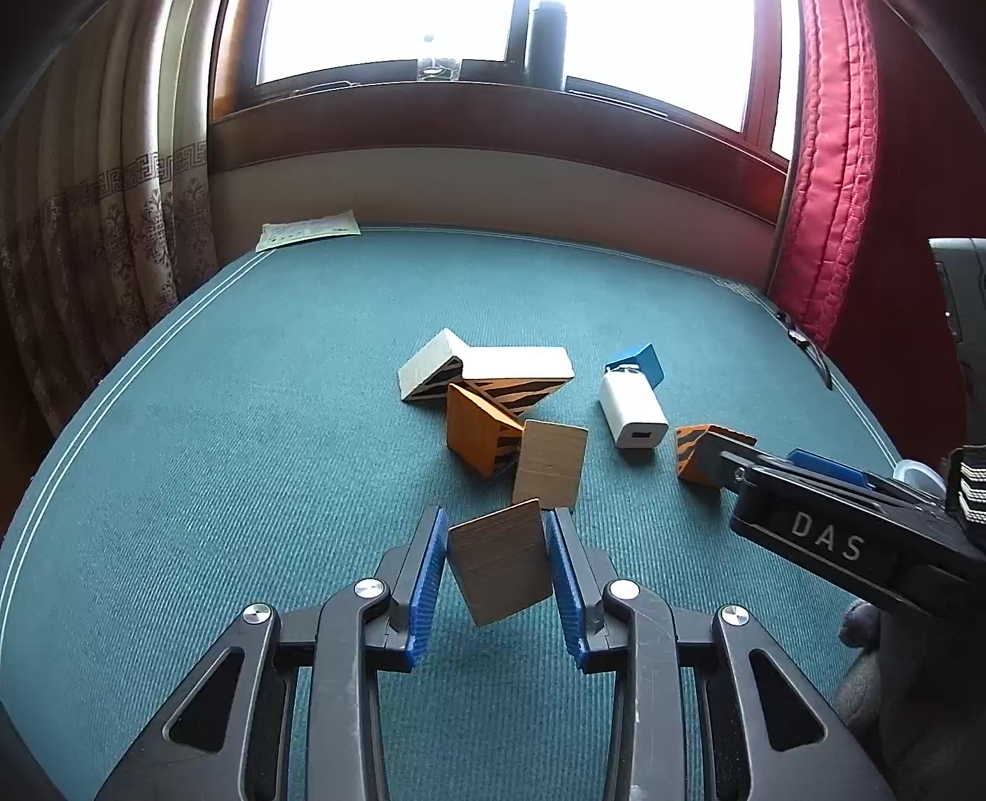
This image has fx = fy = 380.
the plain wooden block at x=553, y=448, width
2.9 cm
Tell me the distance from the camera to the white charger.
19.1 cm
